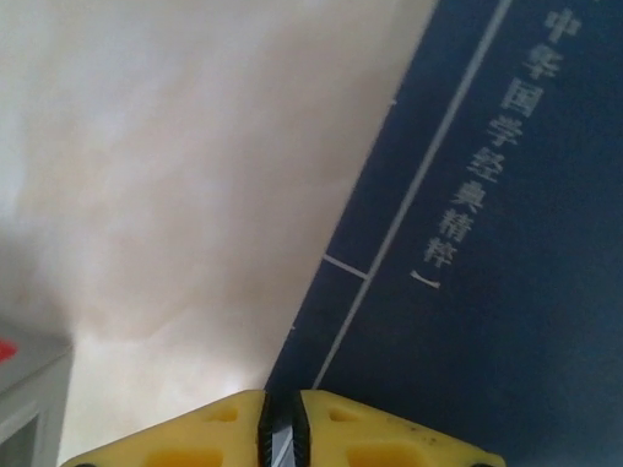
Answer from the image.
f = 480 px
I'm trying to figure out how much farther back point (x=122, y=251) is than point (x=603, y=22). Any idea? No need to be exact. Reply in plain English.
Depth difference is 3 cm.
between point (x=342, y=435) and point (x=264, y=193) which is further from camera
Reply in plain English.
Point (x=264, y=193) is the more distant one.
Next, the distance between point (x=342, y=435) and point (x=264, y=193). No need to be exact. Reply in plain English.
Around 5 cm.
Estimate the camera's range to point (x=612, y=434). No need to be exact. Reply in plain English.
Close to 8 cm.
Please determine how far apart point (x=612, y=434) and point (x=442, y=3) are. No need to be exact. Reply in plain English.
Estimated: 8 cm.
